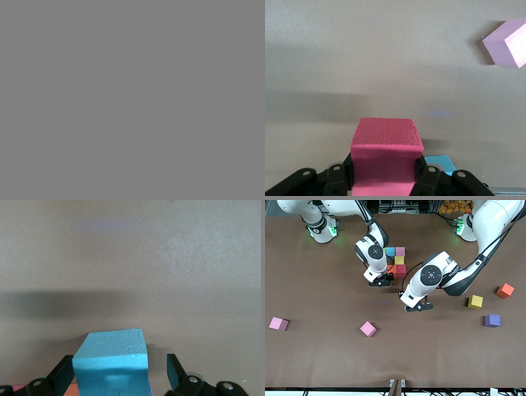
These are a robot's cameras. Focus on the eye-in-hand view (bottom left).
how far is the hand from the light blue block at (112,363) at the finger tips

4.4 cm

